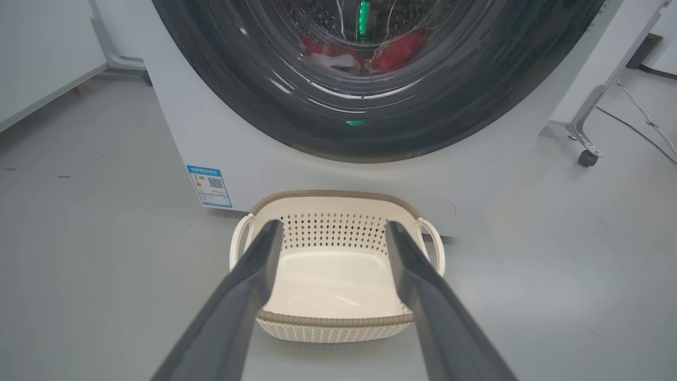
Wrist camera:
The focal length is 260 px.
depth from camera for the washing machine door at (296, 122)
=> about 356 millimetres
How far off is the wheeled stand leg at (587, 153) from whoever took this picture?
=> about 868 millimetres
nearer the camera? the red clothes at (397, 50) or the white washing machine at (265, 164)
=> the red clothes
Find the real distance, not the image one, between the wheeled stand leg at (587, 153) and the white washing machine at (265, 164).
=> about 1089 millimetres
I'm trying to figure out how much farther back the point at (588, 85) is than the point at (515, 154). Any idea?
=> about 446 millimetres
